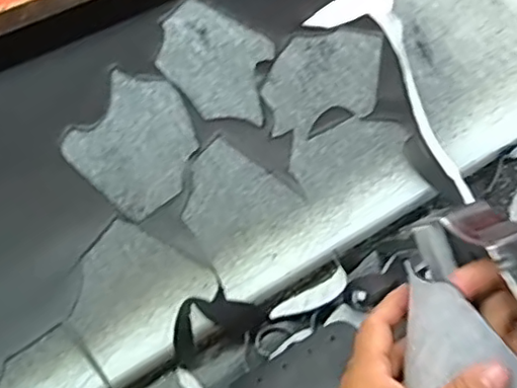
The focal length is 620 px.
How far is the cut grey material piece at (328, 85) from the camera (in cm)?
57.1
